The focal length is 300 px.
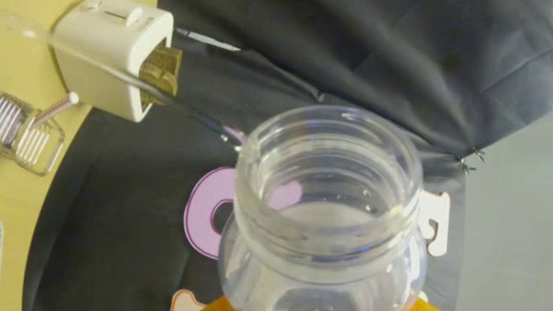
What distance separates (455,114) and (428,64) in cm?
27.5

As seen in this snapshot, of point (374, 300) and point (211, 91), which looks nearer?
point (374, 300)

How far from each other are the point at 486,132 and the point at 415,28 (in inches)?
24.08

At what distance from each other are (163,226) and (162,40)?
46.4 cm

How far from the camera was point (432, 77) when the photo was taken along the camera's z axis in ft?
2.863

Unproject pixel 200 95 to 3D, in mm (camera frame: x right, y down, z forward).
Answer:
(-223, -199, 850)

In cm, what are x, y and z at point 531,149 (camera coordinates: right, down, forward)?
(114.8, -4.4, 102.3)

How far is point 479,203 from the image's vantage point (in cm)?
109.5

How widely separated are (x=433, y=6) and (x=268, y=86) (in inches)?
22.96

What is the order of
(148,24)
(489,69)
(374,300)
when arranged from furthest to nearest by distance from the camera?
(489,69) > (148,24) > (374,300)

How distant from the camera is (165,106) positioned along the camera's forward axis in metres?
0.794

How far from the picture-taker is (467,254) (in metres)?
0.944

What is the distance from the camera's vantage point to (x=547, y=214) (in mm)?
891

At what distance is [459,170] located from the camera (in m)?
1.112

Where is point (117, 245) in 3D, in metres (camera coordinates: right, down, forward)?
(-0.368, 0.225, 0.592)

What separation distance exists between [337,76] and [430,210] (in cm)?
62.4

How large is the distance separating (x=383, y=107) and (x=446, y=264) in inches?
27.05

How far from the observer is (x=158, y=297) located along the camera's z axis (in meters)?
0.569

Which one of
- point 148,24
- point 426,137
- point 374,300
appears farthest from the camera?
point 426,137

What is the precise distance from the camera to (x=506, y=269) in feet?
3.050

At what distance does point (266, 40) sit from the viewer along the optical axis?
88.4 centimetres

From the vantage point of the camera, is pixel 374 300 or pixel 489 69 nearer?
pixel 374 300

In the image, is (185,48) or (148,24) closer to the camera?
(148,24)
